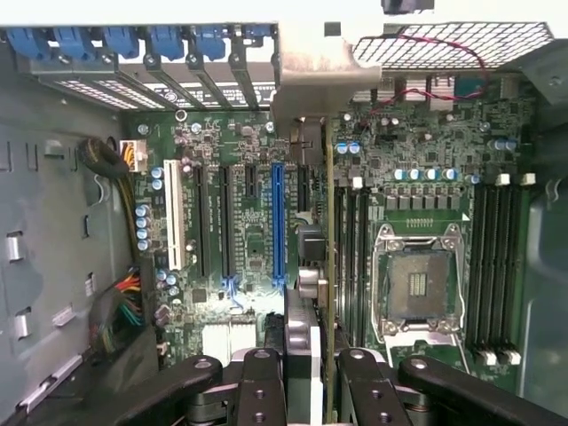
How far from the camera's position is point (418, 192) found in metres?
0.28

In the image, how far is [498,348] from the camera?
0.29 m

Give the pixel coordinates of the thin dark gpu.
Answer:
(327,248)

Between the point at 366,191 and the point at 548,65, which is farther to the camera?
the point at 366,191

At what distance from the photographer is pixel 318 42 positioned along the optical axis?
91 mm

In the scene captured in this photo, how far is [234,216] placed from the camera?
0.28 meters

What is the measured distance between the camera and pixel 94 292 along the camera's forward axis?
233 mm

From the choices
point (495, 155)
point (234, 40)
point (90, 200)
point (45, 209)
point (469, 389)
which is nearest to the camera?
point (469, 389)

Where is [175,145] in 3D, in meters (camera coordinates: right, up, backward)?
(-0.085, 0.056, -0.275)

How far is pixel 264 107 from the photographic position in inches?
10.54

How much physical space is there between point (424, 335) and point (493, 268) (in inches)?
3.15

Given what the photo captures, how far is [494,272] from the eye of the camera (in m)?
0.29

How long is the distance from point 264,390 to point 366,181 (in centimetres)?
20.2

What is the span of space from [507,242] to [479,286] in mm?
42

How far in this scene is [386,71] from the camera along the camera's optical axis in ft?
0.78

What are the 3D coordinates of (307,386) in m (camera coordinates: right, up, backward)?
(0.008, -0.055, -0.112)

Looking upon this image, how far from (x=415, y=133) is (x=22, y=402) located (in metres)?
0.30

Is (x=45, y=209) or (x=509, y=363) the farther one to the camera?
(x=509, y=363)
